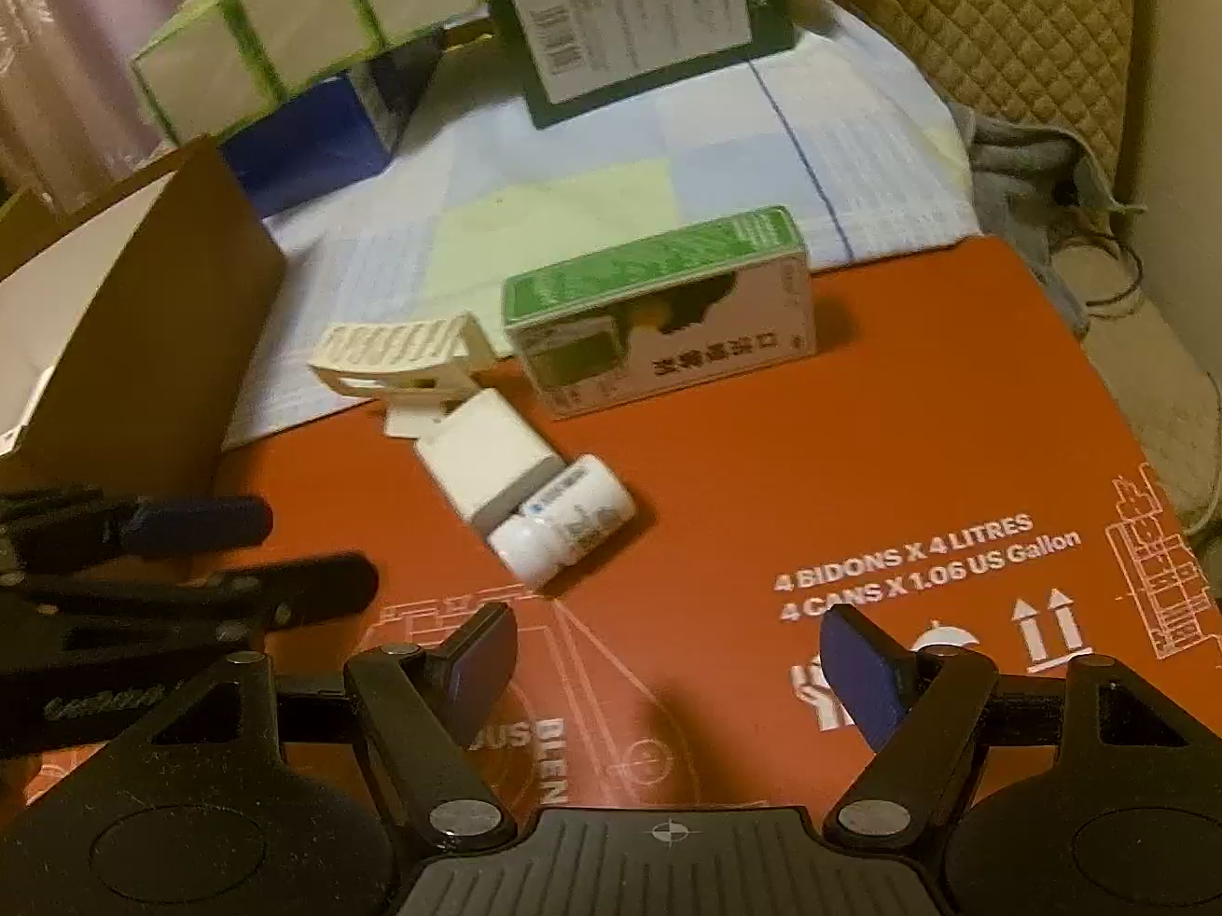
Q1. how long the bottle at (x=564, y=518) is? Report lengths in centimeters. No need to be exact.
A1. Around 5 cm

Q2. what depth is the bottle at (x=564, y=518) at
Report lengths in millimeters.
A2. Around 233 mm

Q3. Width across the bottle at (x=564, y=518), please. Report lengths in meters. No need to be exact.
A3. Around 0.03 m

